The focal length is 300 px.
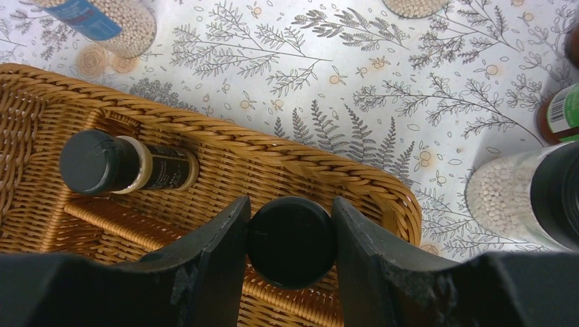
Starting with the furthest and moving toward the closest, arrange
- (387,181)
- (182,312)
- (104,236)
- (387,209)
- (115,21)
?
(104,236), (115,21), (387,209), (387,181), (182,312)

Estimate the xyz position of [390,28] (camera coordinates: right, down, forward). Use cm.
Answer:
(9.1, -12.8, 27.1)

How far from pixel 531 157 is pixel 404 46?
144 mm

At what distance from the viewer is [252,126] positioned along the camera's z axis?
0.930 ft

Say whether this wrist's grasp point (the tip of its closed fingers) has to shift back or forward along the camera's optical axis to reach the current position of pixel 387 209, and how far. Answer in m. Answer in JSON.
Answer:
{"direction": "forward", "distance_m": 0.068}

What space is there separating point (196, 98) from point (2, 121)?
0.186 meters

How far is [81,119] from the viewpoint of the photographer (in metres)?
0.307

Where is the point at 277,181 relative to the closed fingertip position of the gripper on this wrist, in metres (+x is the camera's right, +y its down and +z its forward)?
(-0.012, -0.005, 0.116)

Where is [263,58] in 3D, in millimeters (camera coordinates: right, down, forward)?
(-29, -107, 289)

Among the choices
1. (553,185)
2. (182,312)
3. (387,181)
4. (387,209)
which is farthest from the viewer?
(387,209)

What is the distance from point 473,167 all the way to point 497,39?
0.377ft

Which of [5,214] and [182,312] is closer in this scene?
[182,312]

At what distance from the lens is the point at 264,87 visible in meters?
0.285

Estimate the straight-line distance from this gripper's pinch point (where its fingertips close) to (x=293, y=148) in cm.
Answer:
6.9

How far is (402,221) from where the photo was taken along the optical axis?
19.2 cm

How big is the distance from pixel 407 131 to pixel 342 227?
0.175m

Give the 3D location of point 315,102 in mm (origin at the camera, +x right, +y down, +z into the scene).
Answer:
(21, -60, 276)

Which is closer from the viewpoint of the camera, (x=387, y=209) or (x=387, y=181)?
(x=387, y=181)

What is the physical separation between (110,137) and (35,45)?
27.0 centimetres

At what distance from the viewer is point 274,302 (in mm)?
200

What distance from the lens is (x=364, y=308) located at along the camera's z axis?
0.081 meters

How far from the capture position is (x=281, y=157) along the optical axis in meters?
0.213

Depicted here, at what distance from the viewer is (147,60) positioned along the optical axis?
31.1 centimetres

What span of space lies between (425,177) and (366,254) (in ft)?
0.654

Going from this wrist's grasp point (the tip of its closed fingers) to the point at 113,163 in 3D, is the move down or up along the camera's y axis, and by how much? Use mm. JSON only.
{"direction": "up", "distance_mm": 20}

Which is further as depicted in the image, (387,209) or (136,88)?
(136,88)

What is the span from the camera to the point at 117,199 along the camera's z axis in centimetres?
29.1
